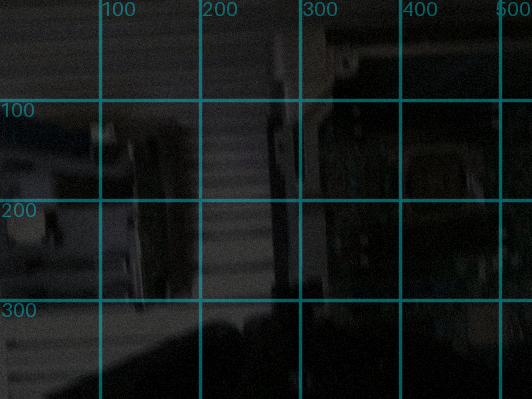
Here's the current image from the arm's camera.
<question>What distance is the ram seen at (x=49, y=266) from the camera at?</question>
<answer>approx. 37.1 cm</answer>
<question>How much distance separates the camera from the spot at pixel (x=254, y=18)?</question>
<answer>approx. 36.6 cm</answer>
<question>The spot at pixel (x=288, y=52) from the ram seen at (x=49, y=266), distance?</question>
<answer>approx. 35.2 cm</answer>
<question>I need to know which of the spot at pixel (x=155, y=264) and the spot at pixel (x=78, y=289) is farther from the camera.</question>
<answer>the spot at pixel (x=78, y=289)</answer>
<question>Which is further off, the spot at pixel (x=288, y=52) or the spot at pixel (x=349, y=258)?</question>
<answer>the spot at pixel (x=349, y=258)</answer>
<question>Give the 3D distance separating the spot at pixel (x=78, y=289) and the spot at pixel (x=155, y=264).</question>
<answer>approx. 12.5 cm</answer>
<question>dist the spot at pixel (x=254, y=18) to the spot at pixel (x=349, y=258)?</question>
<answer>approx. 29.0 cm</answer>
